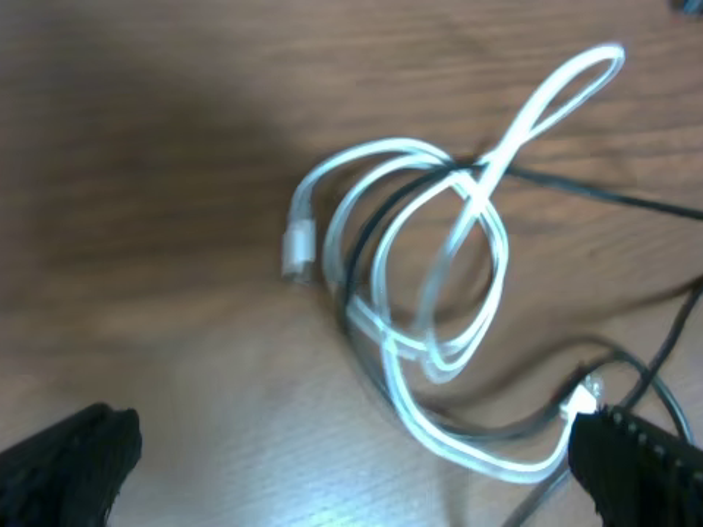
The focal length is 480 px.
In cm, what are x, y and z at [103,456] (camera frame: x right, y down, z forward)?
(-4.7, 3.6, 9.0)

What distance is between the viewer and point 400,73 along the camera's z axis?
21.8 centimetres

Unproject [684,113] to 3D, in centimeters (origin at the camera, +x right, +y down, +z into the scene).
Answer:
(18.9, -8.5, 26.4)

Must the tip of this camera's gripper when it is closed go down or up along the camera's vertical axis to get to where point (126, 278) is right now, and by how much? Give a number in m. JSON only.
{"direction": "up", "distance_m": 0.028}

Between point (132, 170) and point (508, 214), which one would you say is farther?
point (508, 214)

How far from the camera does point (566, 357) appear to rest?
0.222 metres

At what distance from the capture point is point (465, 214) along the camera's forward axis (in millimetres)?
217

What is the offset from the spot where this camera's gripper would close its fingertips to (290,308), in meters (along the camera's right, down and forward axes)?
(-0.025, -0.016, 0.095)

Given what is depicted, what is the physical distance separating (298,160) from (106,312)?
94mm

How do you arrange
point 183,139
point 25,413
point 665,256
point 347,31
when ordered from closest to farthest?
point 25,413 < point 183,139 < point 347,31 < point 665,256

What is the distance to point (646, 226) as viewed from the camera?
246 millimetres

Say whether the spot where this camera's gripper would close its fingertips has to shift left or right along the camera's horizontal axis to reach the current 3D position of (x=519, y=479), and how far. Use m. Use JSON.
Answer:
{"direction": "right", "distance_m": 0.073}

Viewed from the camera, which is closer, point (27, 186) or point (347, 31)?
point (27, 186)

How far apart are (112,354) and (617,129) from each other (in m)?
0.262

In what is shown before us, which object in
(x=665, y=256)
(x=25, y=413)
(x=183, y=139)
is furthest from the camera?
(x=665, y=256)

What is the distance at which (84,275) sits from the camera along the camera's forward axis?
172mm

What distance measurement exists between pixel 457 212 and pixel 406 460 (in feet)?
0.359

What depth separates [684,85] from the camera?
0.267m

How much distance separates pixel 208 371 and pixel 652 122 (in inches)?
10.27

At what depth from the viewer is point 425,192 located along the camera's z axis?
21.3 centimetres

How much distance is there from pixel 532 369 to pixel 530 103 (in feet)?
0.428

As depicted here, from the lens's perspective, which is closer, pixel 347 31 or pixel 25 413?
pixel 25 413

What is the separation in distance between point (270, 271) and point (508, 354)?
11.3cm

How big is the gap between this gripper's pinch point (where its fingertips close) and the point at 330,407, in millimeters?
97

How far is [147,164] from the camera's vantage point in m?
0.183

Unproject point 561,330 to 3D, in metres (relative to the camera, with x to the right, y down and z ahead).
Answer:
(0.100, 0.032, 0.223)

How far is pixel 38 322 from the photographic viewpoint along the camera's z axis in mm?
166
